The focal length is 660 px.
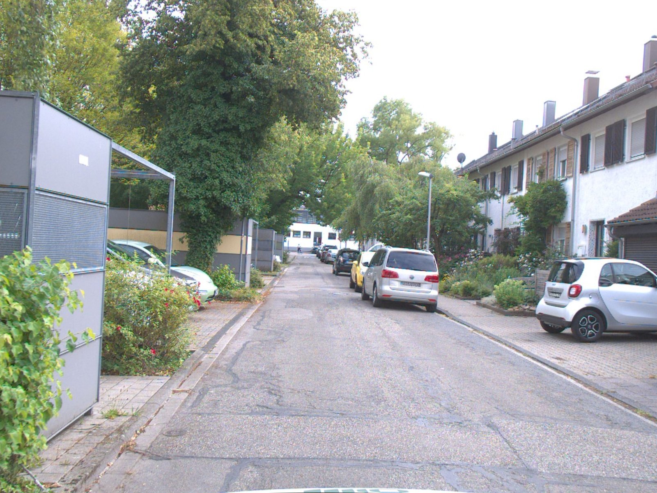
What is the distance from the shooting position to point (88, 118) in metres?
21.2

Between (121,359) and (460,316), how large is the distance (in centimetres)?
1079

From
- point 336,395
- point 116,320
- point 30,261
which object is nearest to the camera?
point 30,261

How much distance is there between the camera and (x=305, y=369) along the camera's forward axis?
8.36 m

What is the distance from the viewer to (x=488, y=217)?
29847mm

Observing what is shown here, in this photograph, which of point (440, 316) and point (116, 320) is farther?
point (440, 316)

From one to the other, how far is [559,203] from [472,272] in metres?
3.79

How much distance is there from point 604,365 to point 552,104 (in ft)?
95.5

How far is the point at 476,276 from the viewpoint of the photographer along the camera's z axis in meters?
23.7

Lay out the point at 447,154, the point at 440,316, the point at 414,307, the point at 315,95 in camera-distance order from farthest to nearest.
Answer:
the point at 447,154 → the point at 414,307 → the point at 315,95 → the point at 440,316

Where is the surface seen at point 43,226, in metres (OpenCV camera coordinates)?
(-1.84, -0.12, 4.27)

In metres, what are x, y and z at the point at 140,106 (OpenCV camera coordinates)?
(-5.48, -3.90, 19.28)

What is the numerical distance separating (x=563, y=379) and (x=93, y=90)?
18682 millimetres

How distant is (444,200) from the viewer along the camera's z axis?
30.1 meters

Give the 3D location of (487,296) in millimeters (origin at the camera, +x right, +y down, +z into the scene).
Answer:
(4727, 1431, 19816)

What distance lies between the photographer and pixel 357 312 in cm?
1620

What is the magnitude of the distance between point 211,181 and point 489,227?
64.5ft

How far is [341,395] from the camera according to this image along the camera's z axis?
22.8 ft

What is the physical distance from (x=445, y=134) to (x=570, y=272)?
67028 millimetres

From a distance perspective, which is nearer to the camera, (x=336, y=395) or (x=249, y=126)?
(x=336, y=395)

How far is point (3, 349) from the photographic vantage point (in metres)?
2.79

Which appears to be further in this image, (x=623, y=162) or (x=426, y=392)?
(x=623, y=162)

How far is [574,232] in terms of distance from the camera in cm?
2286
